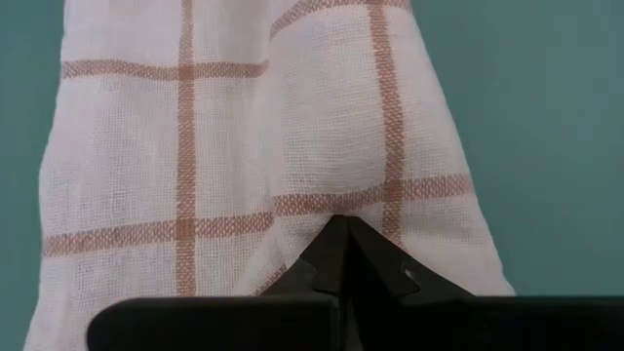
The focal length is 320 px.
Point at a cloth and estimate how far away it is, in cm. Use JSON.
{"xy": [322, 167], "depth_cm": 10.6}
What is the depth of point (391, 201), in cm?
10.9
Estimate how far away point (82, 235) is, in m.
0.110
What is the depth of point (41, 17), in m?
0.129
